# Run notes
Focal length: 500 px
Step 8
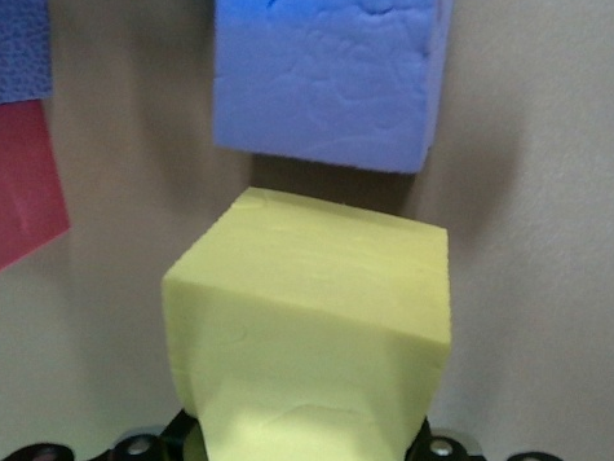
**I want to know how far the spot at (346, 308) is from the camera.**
It's about 0.102m away.

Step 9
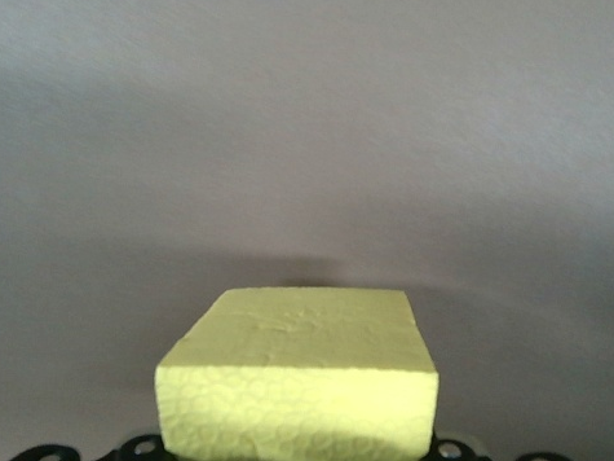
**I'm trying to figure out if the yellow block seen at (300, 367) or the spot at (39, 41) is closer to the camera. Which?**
I'd say the yellow block seen at (300, 367).

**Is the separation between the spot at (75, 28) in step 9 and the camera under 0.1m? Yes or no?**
No

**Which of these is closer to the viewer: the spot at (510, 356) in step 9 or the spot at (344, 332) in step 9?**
The spot at (344, 332) in step 9 is nearer the lens.

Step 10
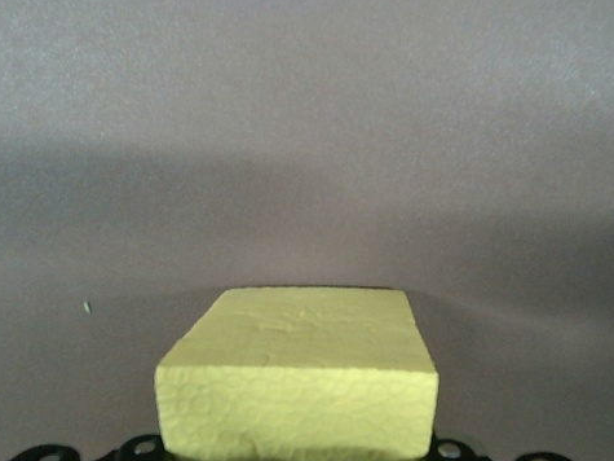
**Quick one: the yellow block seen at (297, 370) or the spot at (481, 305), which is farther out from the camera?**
I'd go with the spot at (481, 305).

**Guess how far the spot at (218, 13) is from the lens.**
Roughly 0.156m from the viewpoint.

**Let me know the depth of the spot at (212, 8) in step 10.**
Looks like 0.156m.

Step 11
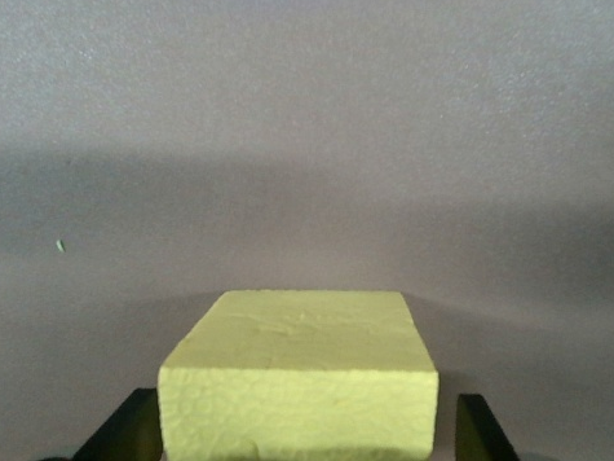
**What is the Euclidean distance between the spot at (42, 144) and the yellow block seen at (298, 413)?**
Estimated: 0.118m.

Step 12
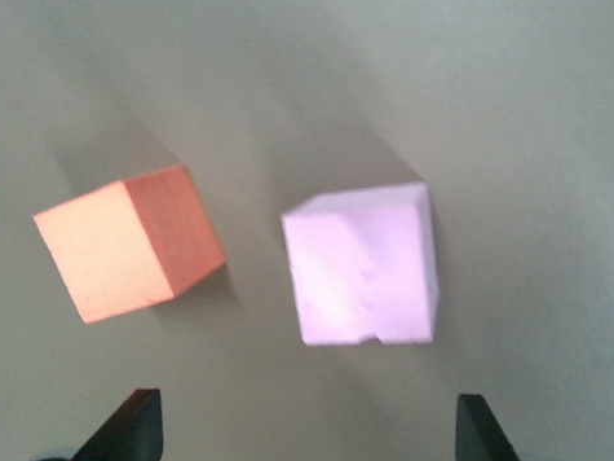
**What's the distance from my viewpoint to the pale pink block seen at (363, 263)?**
0.217m or so.

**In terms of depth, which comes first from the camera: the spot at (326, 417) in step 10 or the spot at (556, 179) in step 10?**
The spot at (326, 417) in step 10 is the nearer one.

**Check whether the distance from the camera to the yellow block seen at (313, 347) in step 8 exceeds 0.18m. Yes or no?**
No

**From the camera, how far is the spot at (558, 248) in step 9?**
Depth: 0.207m.

